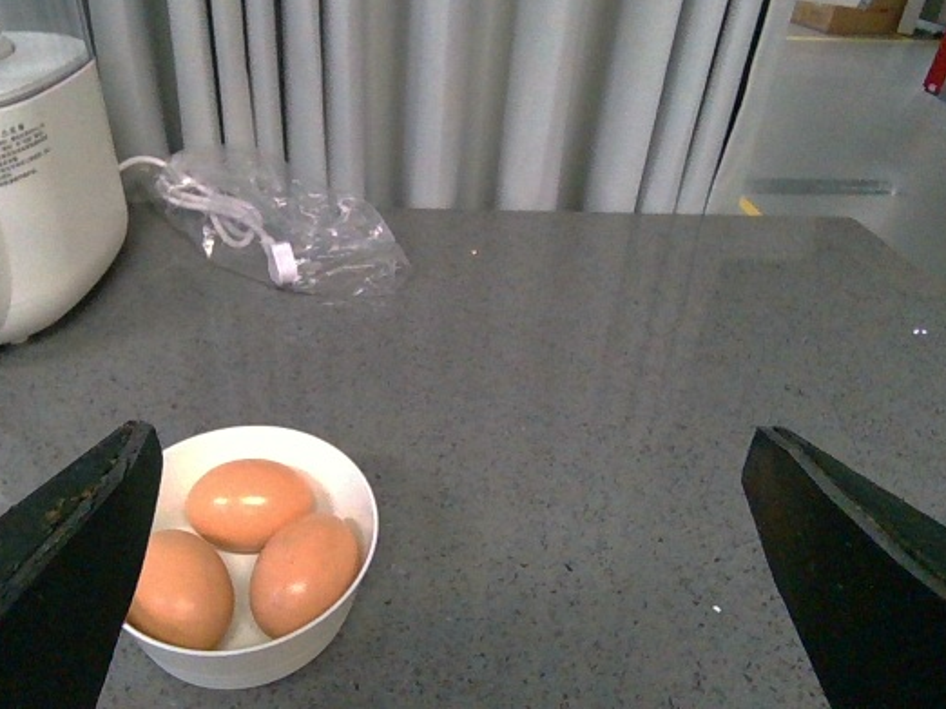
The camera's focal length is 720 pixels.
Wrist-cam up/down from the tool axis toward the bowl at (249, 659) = down
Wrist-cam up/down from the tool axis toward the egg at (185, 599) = down
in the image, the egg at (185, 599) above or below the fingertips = below
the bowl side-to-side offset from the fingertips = 58 mm left
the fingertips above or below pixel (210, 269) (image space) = below
